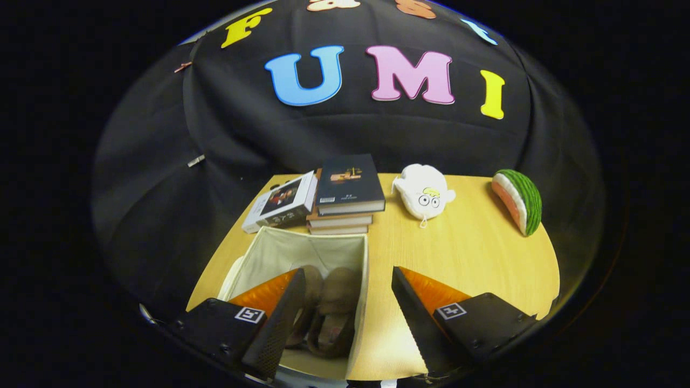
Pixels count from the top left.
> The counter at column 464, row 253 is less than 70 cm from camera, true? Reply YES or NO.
YES
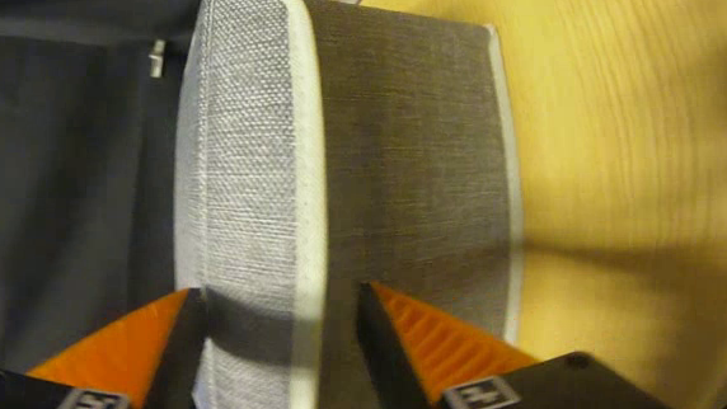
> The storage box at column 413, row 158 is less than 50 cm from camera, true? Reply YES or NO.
YES
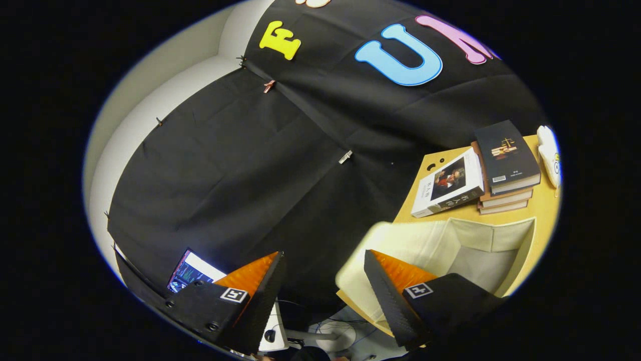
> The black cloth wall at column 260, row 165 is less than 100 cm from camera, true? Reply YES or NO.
YES
